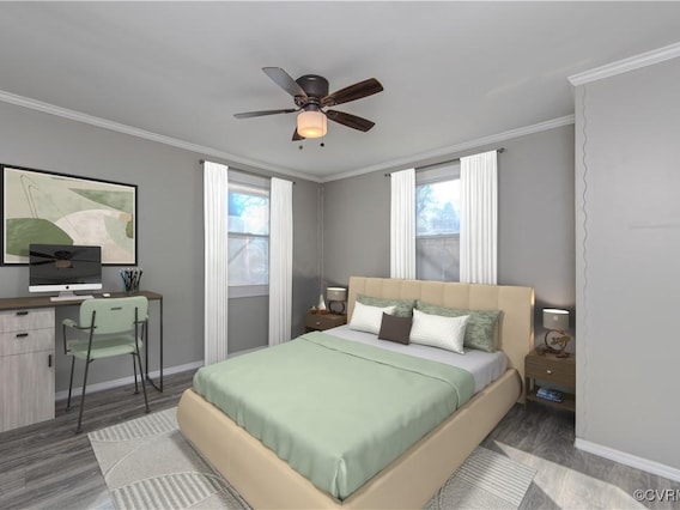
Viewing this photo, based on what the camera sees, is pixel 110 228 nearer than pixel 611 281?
No

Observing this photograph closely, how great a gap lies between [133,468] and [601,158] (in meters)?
3.89

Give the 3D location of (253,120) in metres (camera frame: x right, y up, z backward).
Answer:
(-0.86, 1.33, -3.12)

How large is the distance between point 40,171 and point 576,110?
4556mm

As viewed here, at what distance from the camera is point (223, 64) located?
222 centimetres

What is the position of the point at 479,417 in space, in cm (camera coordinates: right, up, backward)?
(100, -117, -235)

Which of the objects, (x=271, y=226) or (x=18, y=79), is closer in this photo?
(x=18, y=79)

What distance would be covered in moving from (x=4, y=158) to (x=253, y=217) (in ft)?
8.27

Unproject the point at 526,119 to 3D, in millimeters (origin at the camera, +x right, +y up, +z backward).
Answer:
(1799, 1322, -3202)

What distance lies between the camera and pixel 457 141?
3769 millimetres

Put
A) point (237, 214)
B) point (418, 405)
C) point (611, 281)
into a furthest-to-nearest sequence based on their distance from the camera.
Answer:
point (237, 214), point (611, 281), point (418, 405)

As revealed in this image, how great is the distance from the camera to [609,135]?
2391 mm

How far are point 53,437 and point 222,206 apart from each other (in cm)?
269

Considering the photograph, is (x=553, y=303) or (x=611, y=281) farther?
(x=553, y=303)

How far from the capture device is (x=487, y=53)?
219cm

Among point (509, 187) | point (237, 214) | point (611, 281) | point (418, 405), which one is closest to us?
point (418, 405)

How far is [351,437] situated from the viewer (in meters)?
1.52

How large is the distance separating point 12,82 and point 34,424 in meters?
2.75

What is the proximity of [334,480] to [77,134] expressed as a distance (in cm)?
369

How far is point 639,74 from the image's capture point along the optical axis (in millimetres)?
2295

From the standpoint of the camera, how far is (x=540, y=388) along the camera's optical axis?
306cm

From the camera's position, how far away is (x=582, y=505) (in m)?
1.87

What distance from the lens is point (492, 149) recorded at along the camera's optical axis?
3671 millimetres
